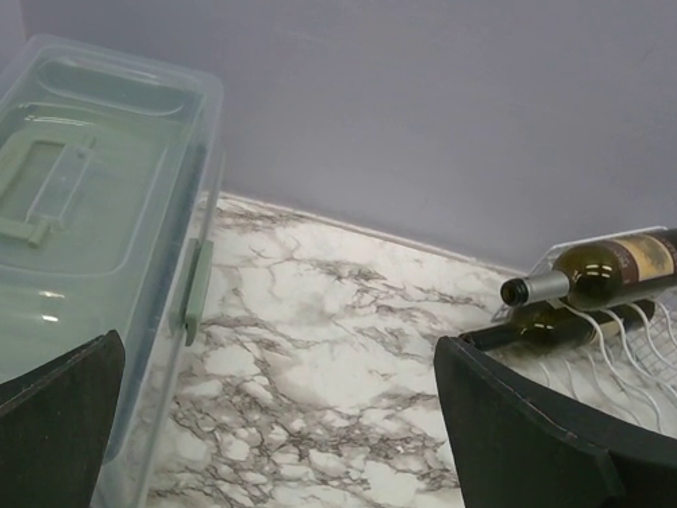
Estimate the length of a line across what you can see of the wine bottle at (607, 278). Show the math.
True size ≈ 7.1 cm
Edges: (600, 240), (613, 305)
Apparent size = √((613 − 600)² + (305 − 240)²) = 66 px
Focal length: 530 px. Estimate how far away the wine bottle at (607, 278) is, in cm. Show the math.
Depth = focal length × true size / apparent size = 530 × 7.1 / 66 = 57.0 cm
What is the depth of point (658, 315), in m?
0.790
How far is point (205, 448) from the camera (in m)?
0.510
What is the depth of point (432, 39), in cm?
55.6
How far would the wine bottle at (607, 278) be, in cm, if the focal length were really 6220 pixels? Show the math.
Depth = focal length × true size / apparent size = 6220 × 7.1 / 66 = 669.1 cm
